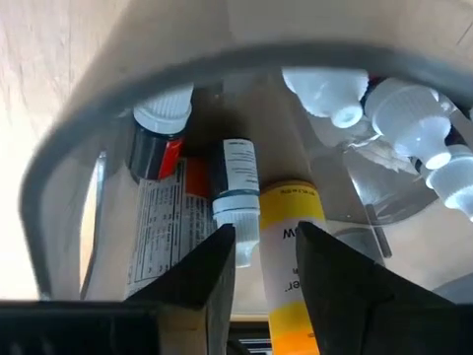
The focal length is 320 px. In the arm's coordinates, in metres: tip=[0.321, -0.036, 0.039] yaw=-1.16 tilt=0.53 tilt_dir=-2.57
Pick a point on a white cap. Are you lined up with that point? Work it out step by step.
White cap: pixel (165, 110)
Where the gripper would land: (265, 217)
Error right in the image ≈ -0.030 m
Error up in the image ≈ 0.036 m
Image right, in the arm's axes = (cos(yaw), sin(yaw)) = (cos(-1.16), sin(-1.16)) = (0.399, -0.917)
Image up, in the arm's axes = (-sin(yaw), cos(yaw)) = (0.917, 0.399)
Move = error right * image right + error up * image up = -0.030 * (0.399, -0.917) + 0.036 * (0.917, 0.399) = (0.021, 0.042) m
New position = tip + move = (0.321, -0.036) + (0.021, 0.042) = (0.342, 0.006) m
Length of the move = sqrt(0.021^2 + 0.042^2) = 0.047 m
Lined up (within 0.02 m)? 0.047 >= 0.02, so no
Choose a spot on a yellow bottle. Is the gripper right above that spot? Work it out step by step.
Yellow bottle: pixel (288, 248)
Where the gripper would land: (265, 217)
Error right in the image ≈ 0.012 m
Error up in the image ≈ -0.028 m
Image right, in the arm's axes = (cos(yaw), sin(yaw)) = (cos(-1.16), sin(-1.16)) = (0.399, -0.917)
Image up, in the arm's axes = (-sin(yaw), cos(yaw)) = (0.917, 0.399)
Move = error right * image right + error up * image up = 0.012 * (0.399, -0.917) + (-0.028) * (0.917, 0.399) = (-0.021, -0.022) m
New position = tip + move = (0.321, -0.036) + (-0.021, -0.022) = (0.300, -0.058) m
Length of the move = sqrt((-0.021)^2 + (-0.022)^2) = 0.030 m
Lined up (within 0.02 m)? 0.030 >= 0.02, so no
